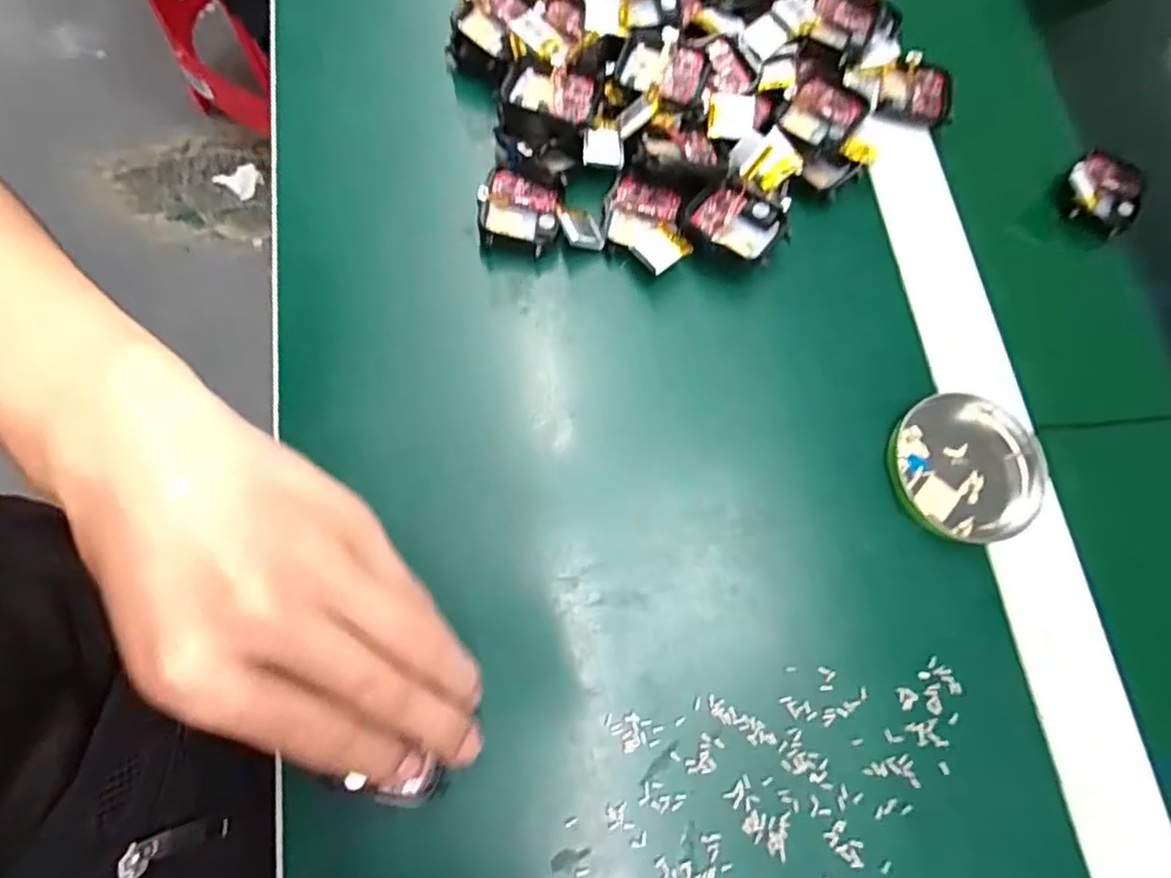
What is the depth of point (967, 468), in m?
0.270
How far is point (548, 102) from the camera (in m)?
0.278
